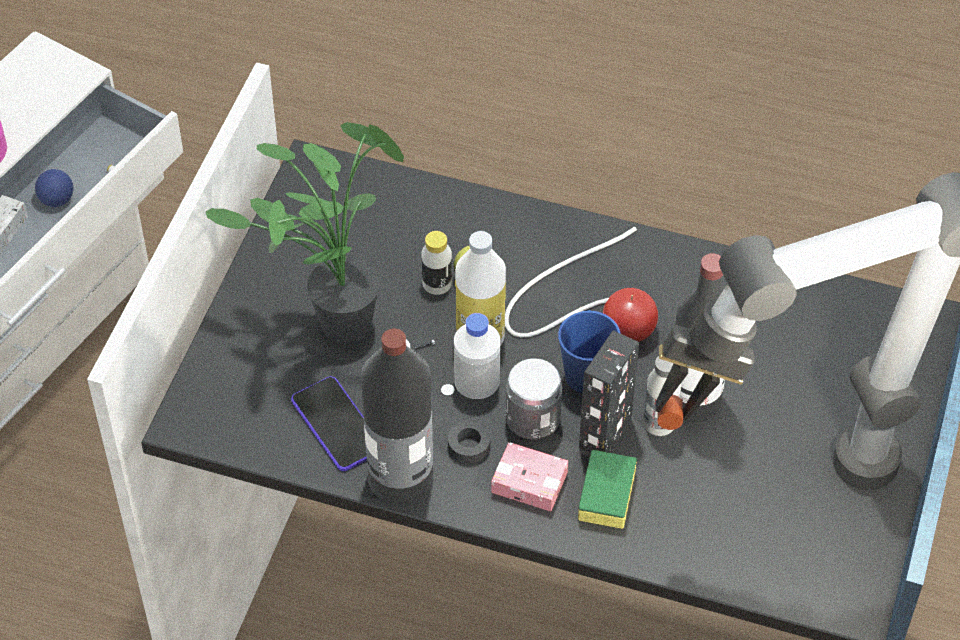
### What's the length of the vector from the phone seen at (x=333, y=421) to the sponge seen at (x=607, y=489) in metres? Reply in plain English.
Roughly 0.39m.

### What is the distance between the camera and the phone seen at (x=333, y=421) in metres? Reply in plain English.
It's 2.90m away.

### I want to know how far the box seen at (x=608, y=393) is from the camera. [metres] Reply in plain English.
The camera is 2.75m from the box seen at (x=608, y=393).

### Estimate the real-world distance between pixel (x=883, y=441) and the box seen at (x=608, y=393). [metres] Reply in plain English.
Roughly 0.37m.

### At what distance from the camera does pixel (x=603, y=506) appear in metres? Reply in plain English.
Approximately 2.79m.

